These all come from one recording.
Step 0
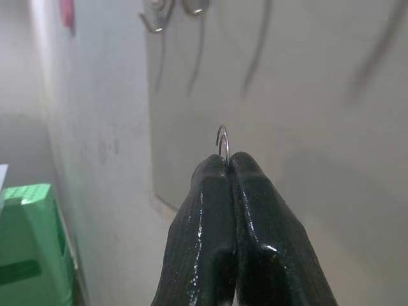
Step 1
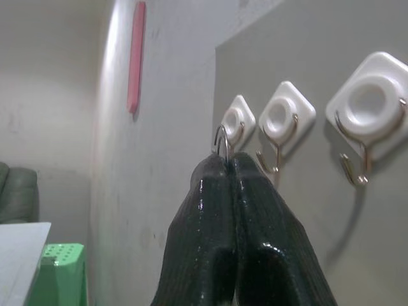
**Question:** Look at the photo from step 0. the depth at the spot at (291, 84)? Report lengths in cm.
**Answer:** 14.0

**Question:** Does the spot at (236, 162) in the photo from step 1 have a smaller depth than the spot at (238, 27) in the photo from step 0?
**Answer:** yep

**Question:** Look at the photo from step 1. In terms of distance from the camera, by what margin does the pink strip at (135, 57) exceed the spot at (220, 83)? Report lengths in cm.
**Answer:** 36.7

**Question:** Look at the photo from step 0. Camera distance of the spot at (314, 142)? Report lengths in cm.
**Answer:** 13.4

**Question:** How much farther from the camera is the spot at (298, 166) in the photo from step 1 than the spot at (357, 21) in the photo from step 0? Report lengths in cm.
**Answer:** 7.4

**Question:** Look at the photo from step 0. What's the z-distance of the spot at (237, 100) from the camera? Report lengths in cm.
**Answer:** 17.9

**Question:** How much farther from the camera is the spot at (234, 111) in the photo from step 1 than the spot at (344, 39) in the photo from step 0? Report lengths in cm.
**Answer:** 12.3

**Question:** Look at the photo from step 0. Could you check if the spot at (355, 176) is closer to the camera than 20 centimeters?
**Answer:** yep

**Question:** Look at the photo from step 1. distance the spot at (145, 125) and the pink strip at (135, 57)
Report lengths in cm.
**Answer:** 19.7

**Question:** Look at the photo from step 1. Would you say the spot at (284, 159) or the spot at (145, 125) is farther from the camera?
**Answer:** spot at (145, 125)

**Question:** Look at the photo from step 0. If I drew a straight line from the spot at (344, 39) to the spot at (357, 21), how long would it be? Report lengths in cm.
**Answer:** 0.8

